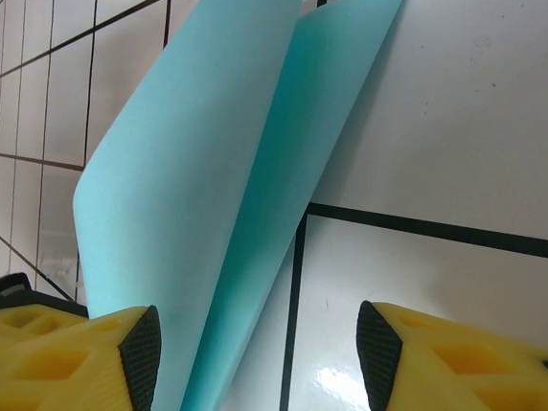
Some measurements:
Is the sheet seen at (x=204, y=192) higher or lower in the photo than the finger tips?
Higher

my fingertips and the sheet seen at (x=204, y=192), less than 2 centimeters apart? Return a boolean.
False

